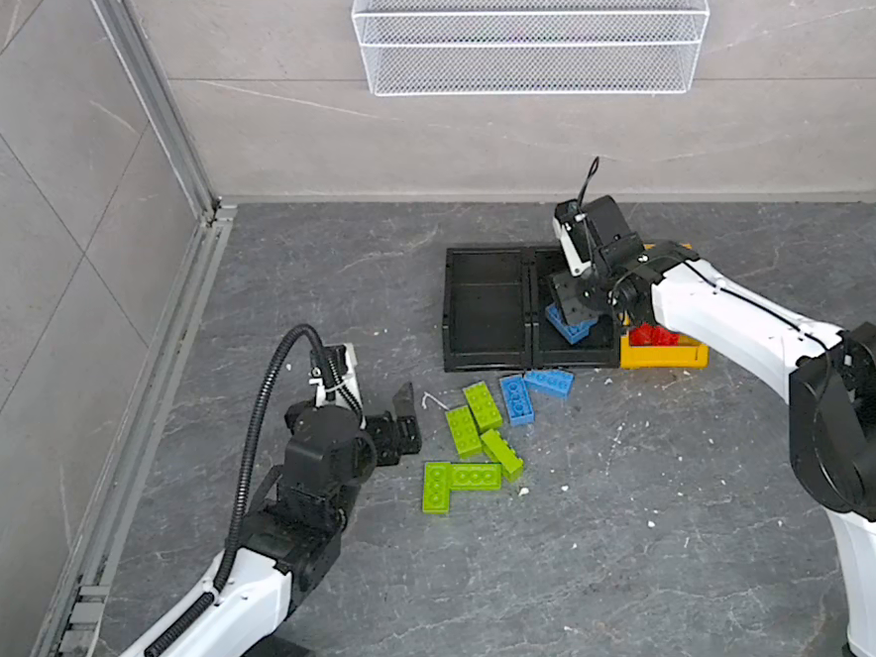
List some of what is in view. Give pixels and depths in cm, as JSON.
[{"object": "green lego brick lower horizontal", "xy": [461, 477], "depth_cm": 91.6}, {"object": "green lego brick", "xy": [484, 409], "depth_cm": 96.1}, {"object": "green lego brick", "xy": [436, 477], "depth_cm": 91.4}, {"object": "green lego brick", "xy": [468, 441], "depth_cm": 93.4}, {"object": "white wire basket", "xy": [578, 39], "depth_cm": 95.8}]
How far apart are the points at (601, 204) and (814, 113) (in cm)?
53.8
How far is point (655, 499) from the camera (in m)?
0.90
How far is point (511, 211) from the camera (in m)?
1.22
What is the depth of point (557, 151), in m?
1.20
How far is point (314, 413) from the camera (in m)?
0.66
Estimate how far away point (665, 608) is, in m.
0.82
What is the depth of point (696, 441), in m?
0.95
